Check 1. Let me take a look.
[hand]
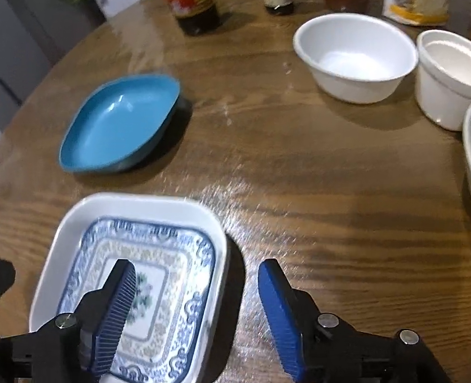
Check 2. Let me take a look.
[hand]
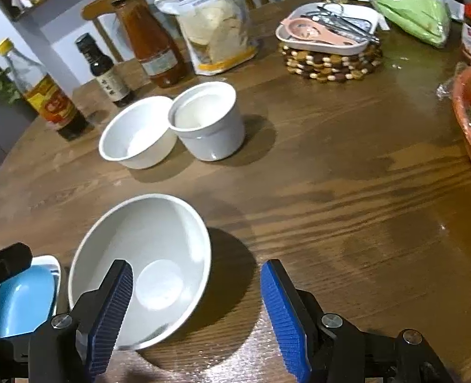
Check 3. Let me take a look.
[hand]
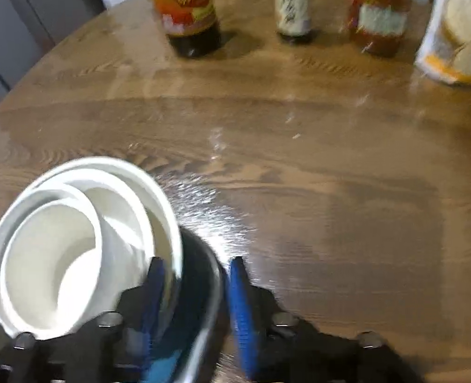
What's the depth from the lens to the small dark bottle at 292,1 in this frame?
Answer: The camera sees the small dark bottle at 292,1 at a depth of 0.260 m.
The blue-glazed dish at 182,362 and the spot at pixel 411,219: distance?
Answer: As the crow flies, the blue-glazed dish at 182,362 to the spot at pixel 411,219 is 0.191 m.
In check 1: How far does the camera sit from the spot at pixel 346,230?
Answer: Along the camera's viewing axis, the spot at pixel 346,230 is 0.191 m out.
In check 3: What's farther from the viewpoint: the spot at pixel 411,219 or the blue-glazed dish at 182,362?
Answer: Of the spot at pixel 411,219 and the blue-glazed dish at 182,362, the one sitting further away is the spot at pixel 411,219.
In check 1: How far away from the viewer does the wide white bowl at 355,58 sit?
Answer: The wide white bowl at 355,58 has a depth from the camera of 0.263 m.
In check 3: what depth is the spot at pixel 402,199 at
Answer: The depth at the spot at pixel 402,199 is 0.202 m.
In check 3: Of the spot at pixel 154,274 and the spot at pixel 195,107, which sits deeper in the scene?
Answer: Of the spot at pixel 154,274 and the spot at pixel 195,107, the more remote from the camera is the spot at pixel 195,107.
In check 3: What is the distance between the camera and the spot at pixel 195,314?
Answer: From the lens, the spot at pixel 195,314 is about 0.163 m away.
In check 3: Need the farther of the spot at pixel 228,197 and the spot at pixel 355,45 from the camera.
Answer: Depth comparison of the spot at pixel 228,197 and the spot at pixel 355,45: the farther is the spot at pixel 355,45.
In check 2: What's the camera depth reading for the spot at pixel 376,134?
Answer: The photo places the spot at pixel 376,134 at a depth of 0.291 m.
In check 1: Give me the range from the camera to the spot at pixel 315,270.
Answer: The camera sees the spot at pixel 315,270 at a depth of 0.182 m.
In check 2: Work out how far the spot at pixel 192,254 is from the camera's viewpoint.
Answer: Judging by eye, the spot at pixel 192,254 is 0.250 m from the camera.
